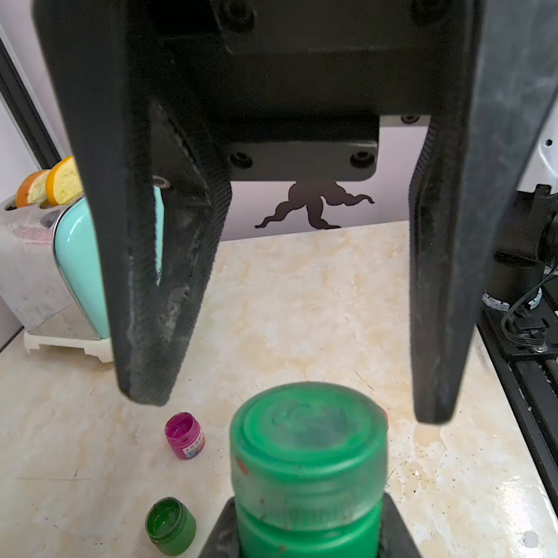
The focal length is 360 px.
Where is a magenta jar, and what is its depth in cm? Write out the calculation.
Position in the image: (184, 432)
Endpoints: (175, 415), (195, 455)
Size in the image = √((195 − 175)² + (455 − 415)²) = 45 px
True size ≈ 4.3 cm
Depth = focal length × true size / size in the image = 360 × 4.3 / 45 = 34.4 cm
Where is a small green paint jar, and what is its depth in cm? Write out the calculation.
Position in the image: (169, 518)
Endpoints: (151, 507), (189, 545)
Size in the image = √((189 − 151)² + (545 − 507)²) = 54 px
True size ≈ 4.3 cm
Depth = focal length × true size / size in the image = 360 × 4.3 / 54 = 28.7 cm
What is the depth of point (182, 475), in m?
0.36
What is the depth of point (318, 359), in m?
0.45
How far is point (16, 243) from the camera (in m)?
0.44
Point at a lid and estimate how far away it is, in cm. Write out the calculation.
Position in the image: (306, 432)
Endpoints: (231, 456), (387, 456)
Size in the image = 387 − 231 = 156 px
True size ≈ 3.0 cm
Depth = focal length × true size / size in the image = 360 × 3.0 / 156 = 6.9 cm
